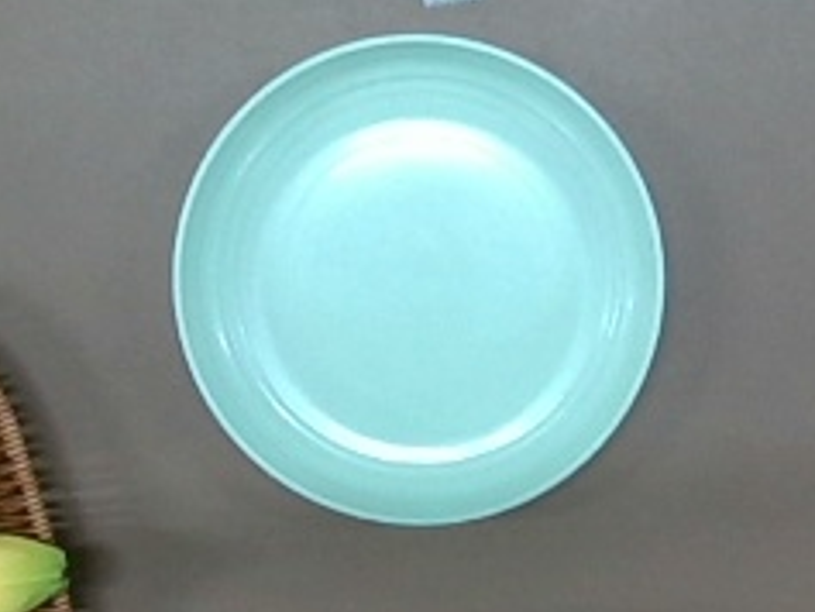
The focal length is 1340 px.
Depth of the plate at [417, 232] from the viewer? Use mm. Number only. 553
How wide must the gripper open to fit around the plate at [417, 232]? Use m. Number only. 0.196
